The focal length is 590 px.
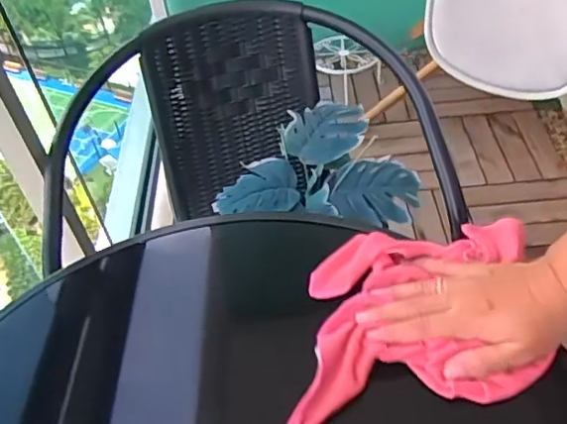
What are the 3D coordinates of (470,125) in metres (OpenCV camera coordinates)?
(0.530, -0.246, 1.684)

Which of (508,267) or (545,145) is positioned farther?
(545,145)

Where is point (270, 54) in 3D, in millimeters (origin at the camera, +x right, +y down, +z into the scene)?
(-21, -244, 922)

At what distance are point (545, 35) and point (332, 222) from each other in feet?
3.745

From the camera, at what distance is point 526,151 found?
160.8 centimetres

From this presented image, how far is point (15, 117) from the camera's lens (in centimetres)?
77.8

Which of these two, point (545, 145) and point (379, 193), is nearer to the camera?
point (379, 193)

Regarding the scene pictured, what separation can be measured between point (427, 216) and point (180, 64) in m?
0.851

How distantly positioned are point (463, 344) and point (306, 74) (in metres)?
0.578

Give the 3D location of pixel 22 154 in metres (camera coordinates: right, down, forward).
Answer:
(-0.357, -0.079, 0.810)

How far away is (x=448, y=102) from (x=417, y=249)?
1.341m

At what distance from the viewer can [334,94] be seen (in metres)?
1.869

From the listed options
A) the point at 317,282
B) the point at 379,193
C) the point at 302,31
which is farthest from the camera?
the point at 302,31

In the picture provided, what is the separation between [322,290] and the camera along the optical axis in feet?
1.748

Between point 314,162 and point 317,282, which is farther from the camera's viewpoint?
point 314,162

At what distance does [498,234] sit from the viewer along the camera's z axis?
55.3 centimetres

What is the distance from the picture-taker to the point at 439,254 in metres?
0.536

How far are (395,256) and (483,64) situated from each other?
1.099 m

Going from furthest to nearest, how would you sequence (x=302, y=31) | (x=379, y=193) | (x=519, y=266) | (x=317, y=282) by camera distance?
(x=302, y=31), (x=379, y=193), (x=317, y=282), (x=519, y=266)

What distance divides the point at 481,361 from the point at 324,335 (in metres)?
0.123

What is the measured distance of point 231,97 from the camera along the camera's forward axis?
36.96 inches

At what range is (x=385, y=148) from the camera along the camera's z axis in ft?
5.543

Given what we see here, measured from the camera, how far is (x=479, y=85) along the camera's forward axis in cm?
148.4
